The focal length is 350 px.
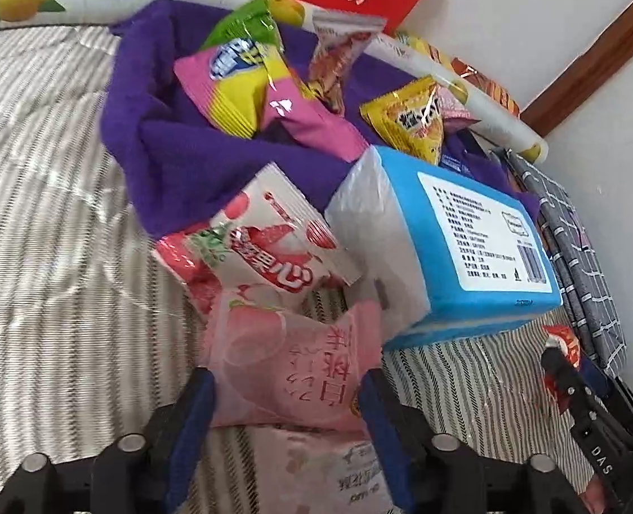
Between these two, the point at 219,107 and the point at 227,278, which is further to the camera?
the point at 219,107

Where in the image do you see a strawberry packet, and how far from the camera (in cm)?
(260, 248), 14.9 cm

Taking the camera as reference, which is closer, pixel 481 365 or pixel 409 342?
pixel 409 342

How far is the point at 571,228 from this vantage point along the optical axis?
440 millimetres

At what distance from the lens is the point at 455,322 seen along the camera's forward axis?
151mm

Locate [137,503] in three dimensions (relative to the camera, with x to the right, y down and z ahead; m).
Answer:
(-0.036, 0.050, 0.050)

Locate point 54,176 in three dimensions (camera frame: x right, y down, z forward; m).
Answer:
(-0.132, -0.045, 0.136)

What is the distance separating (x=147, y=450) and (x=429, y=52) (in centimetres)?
55.1

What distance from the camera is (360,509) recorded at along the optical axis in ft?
0.36

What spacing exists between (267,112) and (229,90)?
23 millimetres

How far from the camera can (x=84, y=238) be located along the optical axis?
0.424ft

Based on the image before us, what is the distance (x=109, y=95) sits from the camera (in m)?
0.13

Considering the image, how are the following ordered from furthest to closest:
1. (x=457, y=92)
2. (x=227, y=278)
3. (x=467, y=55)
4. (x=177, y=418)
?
(x=467, y=55), (x=457, y=92), (x=227, y=278), (x=177, y=418)

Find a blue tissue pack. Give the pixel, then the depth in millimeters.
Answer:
(457, 246), 148 millimeters

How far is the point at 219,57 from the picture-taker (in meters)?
0.17

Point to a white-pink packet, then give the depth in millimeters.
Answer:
(322,483), 107 millimeters

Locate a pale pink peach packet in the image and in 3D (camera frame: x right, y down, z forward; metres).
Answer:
(294, 364), at (-0.008, 0.038, 0.118)

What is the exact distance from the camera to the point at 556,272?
13.68 inches

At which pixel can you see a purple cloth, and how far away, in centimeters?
(159, 121), 13.3 centimeters

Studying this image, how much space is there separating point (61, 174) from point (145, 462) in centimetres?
15.0

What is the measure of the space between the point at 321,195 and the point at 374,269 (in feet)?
0.17

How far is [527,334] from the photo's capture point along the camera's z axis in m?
0.26

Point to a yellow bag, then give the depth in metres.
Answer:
(413,120), 0.256 metres
